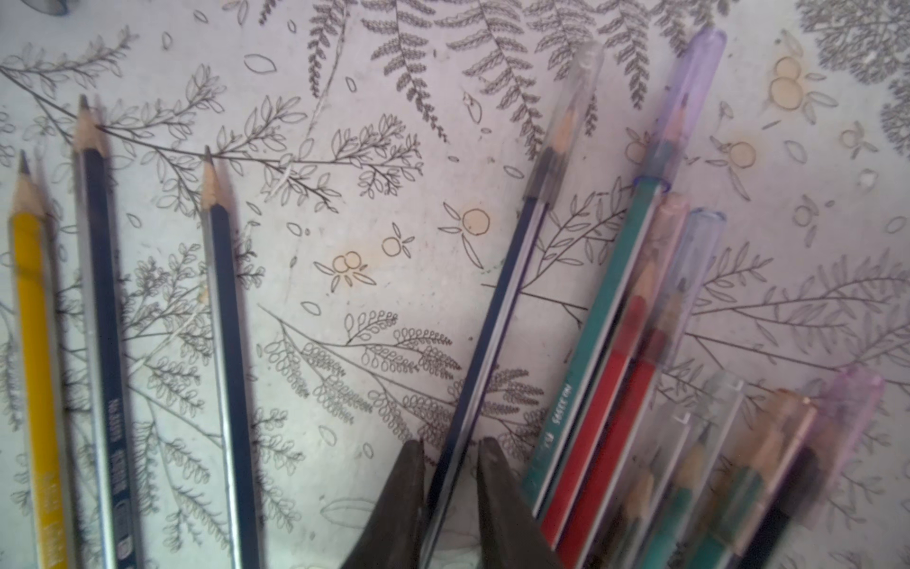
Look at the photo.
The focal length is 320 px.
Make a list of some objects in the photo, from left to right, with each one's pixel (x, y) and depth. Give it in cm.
- black pencil: [120, 540], 9.2 cm
- black pencil: [228, 359], 9.4 cm
- dark blue pencil: [546, 178], 10.1 cm
- clear plastic pencil cap: [549, 171], 10.2 cm
- red pencil: [580, 530], 9.4 cm
- clear plastic pencil cap: [657, 444], 9.9 cm
- teal pencil: [661, 545], 9.1 cm
- purple plastic pencil cap: [691, 84], 10.4 cm
- teal pencil: [713, 550], 9.3 cm
- black pencil: [806, 472], 9.7 cm

